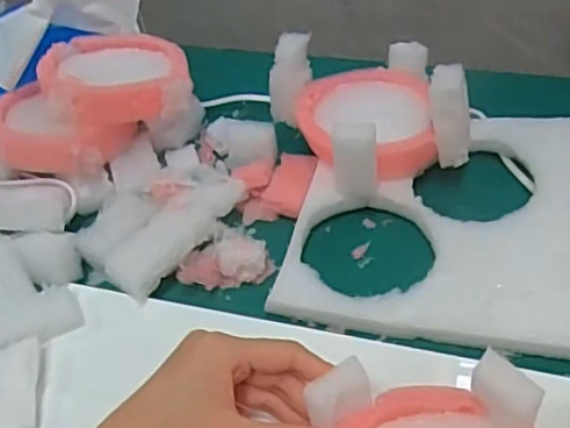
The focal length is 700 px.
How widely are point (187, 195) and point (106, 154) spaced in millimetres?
85

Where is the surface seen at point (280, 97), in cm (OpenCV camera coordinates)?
(-0.3, -8.1, 48.5)

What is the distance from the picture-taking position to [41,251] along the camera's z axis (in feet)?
1.404

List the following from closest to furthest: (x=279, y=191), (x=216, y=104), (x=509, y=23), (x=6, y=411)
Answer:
1. (x=6, y=411)
2. (x=279, y=191)
3. (x=216, y=104)
4. (x=509, y=23)

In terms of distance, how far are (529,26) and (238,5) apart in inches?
11.52

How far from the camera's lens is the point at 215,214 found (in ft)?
1.451

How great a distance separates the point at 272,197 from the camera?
0.470 m

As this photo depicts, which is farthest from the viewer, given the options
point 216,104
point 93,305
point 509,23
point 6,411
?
point 509,23

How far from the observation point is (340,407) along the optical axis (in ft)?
1.025

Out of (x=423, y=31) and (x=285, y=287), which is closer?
(x=285, y=287)

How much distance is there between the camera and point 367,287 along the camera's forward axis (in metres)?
0.417

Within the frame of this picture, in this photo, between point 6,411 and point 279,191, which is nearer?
point 6,411

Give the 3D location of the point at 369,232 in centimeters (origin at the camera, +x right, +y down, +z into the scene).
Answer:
(5.5, 1.2, 45.0)

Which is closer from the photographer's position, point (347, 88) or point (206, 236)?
point (206, 236)

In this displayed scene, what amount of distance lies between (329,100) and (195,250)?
0.461 ft

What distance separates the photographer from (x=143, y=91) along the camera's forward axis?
1.568 feet

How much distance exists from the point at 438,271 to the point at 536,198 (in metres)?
0.082

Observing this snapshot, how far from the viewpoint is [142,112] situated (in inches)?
18.93

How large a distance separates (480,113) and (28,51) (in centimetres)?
33.3

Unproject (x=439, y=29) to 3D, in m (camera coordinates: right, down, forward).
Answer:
(0.155, -0.184, 0.694)

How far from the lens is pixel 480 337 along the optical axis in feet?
1.216

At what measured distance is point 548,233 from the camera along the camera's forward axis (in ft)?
1.327

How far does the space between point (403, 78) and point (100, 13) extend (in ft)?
0.770
